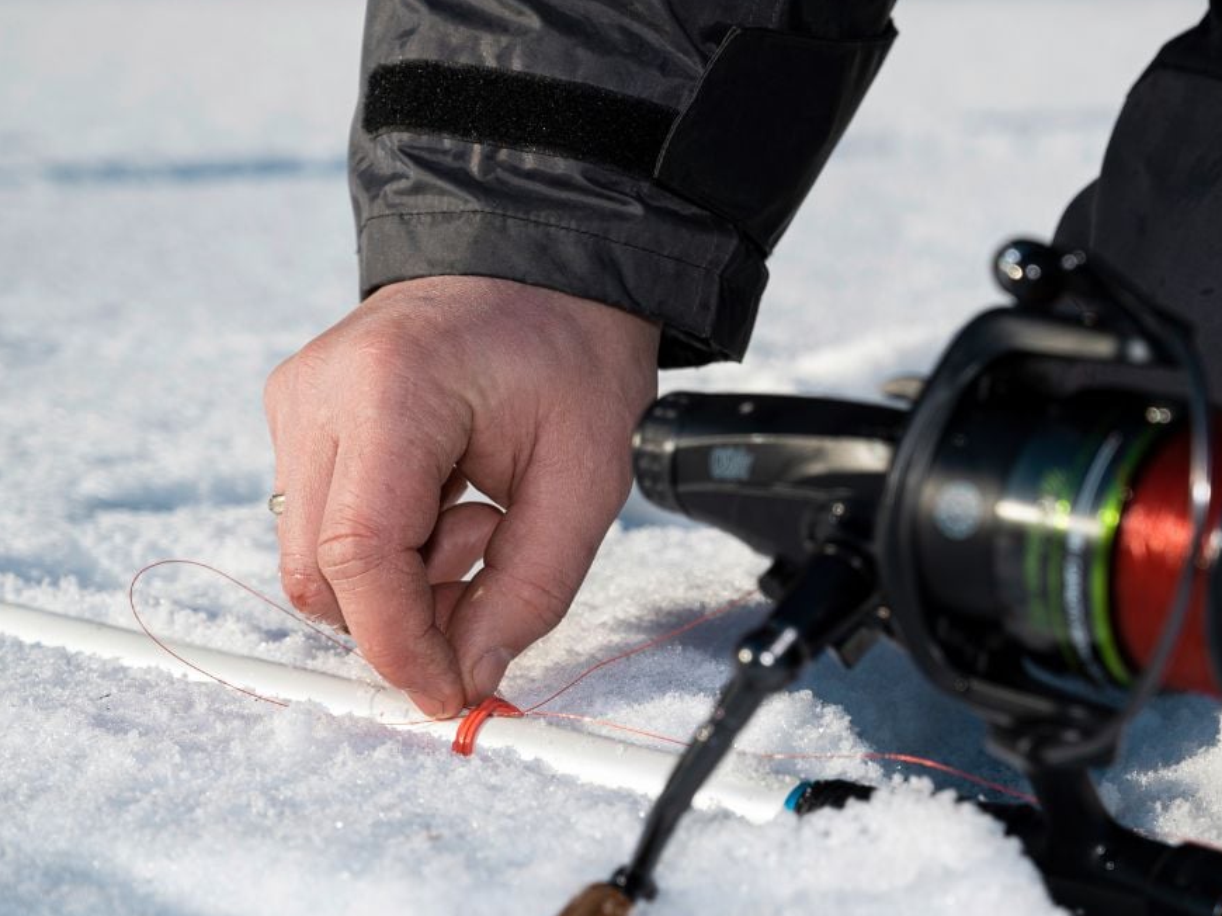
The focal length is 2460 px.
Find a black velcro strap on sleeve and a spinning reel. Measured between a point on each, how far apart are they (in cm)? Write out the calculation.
Black velcro strap on sleeve: pixel (520, 113), depth ≈ 55.4 cm
Spinning reel: pixel (1026, 579), depth ≈ 40.5 cm
Offset in the image plane ≈ 13.8 cm
Depth offset = 55.4 - 40.5 = 14.9 cm
Total distance = sqrt(offset in the image plane^2 + depth offset^2) = sqrt(13.8^2 + 14.9^2) = 20.3 cm
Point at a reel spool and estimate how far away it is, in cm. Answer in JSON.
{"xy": [1122, 544], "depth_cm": 39.7}
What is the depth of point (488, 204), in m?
0.55
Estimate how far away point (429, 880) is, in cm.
45.1
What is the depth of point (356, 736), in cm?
52.5
